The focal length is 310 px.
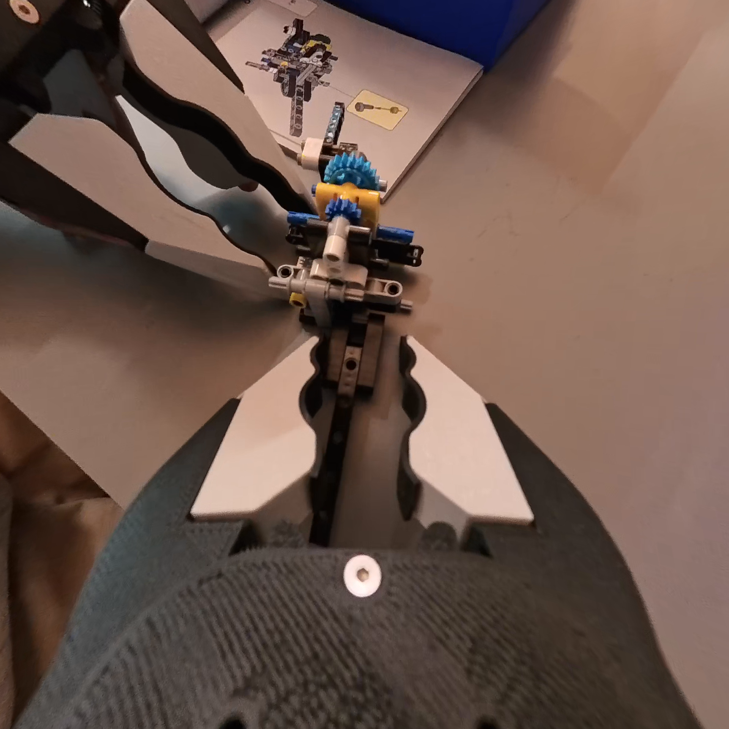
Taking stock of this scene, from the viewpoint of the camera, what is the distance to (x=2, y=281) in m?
0.17

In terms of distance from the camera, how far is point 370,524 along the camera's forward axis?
0.14 m

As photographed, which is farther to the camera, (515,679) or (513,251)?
(513,251)

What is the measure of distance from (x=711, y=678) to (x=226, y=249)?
0.26 m

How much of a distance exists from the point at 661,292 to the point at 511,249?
0.266ft

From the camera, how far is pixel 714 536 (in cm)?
13.2

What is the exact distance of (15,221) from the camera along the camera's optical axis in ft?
0.59

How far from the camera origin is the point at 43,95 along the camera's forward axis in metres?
0.10

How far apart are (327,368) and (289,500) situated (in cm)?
8.5

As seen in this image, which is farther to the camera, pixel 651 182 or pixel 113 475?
pixel 651 182

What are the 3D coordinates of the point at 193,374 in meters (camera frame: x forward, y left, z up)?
(0.154, 0.087, -0.005)

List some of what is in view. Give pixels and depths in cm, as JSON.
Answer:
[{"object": "long black beam", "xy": [335, 454], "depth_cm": 13.9}]

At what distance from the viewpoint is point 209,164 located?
0.16 metres

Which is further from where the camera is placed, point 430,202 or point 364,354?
point 430,202

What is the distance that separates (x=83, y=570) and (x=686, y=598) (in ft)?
0.99

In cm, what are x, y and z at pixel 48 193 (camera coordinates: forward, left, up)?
(9.9, 10.3, 5.5)

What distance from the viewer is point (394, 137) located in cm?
19.1

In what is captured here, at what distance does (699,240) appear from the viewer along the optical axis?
172 millimetres
